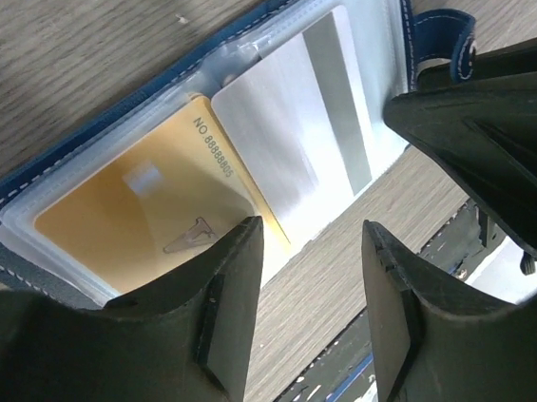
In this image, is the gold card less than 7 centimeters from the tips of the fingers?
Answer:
yep
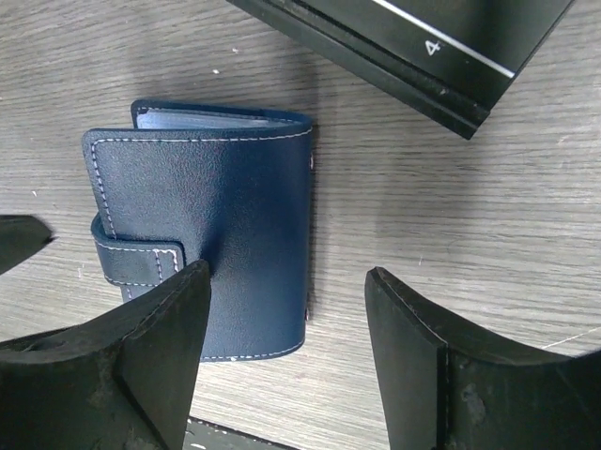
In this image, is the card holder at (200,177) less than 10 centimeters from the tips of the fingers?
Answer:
yep
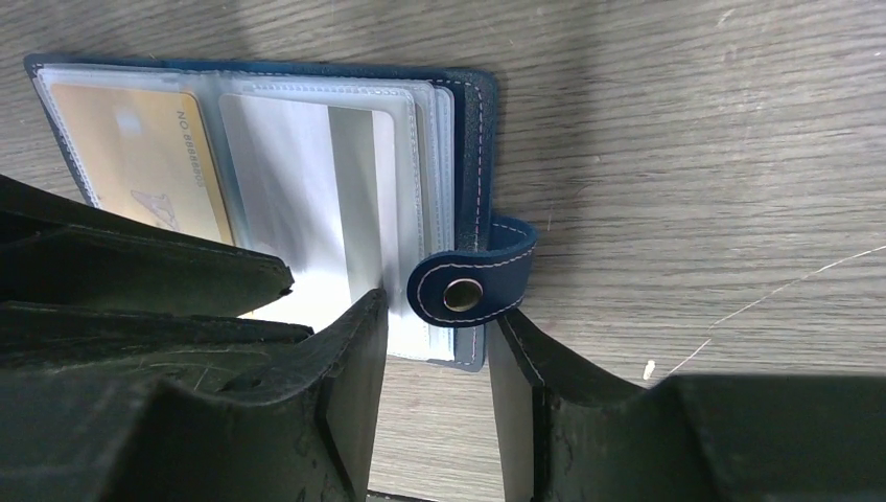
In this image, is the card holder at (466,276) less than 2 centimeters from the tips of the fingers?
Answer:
nope
